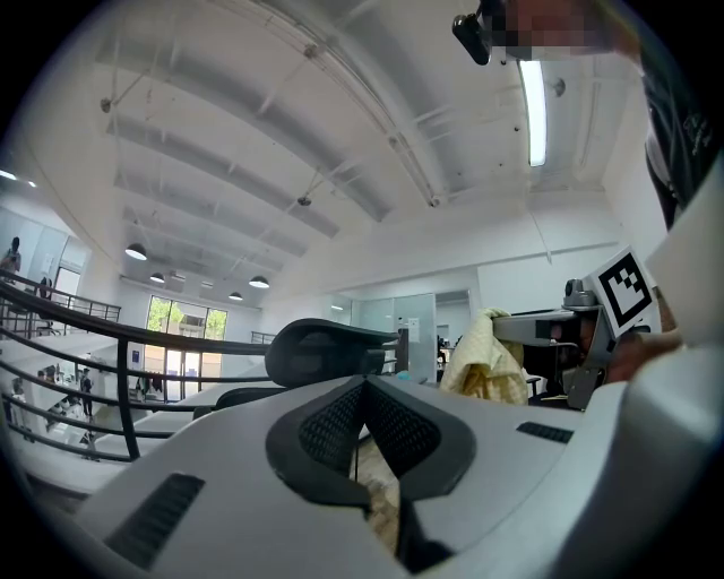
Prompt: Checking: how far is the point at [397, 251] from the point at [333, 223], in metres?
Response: 1.754 metres

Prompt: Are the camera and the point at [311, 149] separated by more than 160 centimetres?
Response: yes

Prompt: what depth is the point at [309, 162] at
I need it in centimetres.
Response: 218.1 centimetres

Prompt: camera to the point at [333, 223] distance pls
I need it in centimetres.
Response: 386.5 centimetres

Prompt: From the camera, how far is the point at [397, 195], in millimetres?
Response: 2875 millimetres

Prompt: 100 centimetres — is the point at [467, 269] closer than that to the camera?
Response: no

